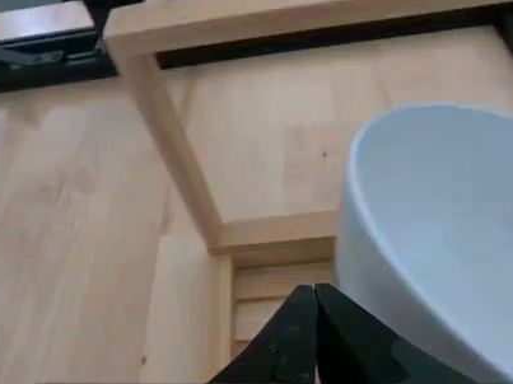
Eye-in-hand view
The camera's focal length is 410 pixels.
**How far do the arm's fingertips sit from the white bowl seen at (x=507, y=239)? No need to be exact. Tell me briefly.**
Distance from the fingertips to the white bowl: 12 cm.

